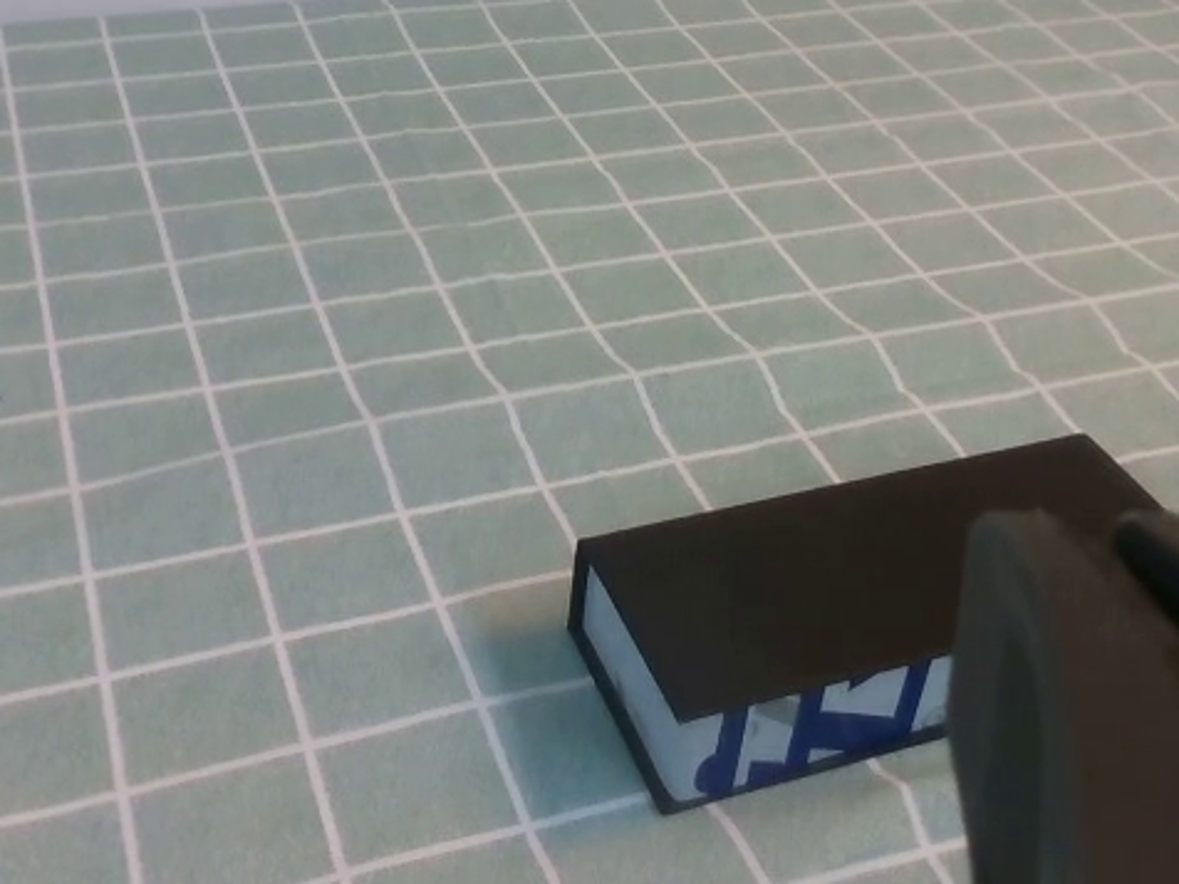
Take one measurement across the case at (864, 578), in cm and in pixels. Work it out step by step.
Physical span ≈ 7.4 cm
Edge pixels: (843, 483), (902, 747)
Span in the image = √((902 − 843)² + (747 − 483)²) = 271 px
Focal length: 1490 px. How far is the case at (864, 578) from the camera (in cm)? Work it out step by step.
Distance = focal length × physical span ÷ span in the image = 1490 × 7.4 ÷ 271 = 40.7 cm
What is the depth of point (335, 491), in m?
0.482
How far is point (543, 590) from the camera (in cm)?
45.0
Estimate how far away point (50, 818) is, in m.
0.381
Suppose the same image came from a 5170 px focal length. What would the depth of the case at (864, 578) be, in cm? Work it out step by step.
Distance = focal length × physical span ÷ span in the image = 5170 × 7.4 ÷ 271 = 141.2 cm
